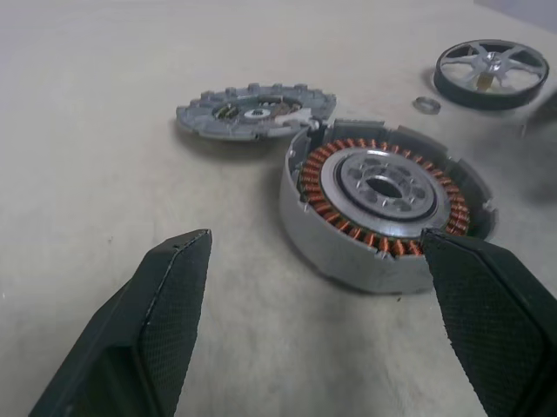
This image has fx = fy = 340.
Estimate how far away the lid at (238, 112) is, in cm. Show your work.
Physical size ~ 7.5 cm
Endpoints: (177, 112), (332, 112)
Apparent size = 332 - 177 = 155 px
Depth = focal length * physical size / apparent size = 340 * 7.5 / 155 = 16.5 cm
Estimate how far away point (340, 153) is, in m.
0.142
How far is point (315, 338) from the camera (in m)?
0.105
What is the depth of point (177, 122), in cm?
17.8
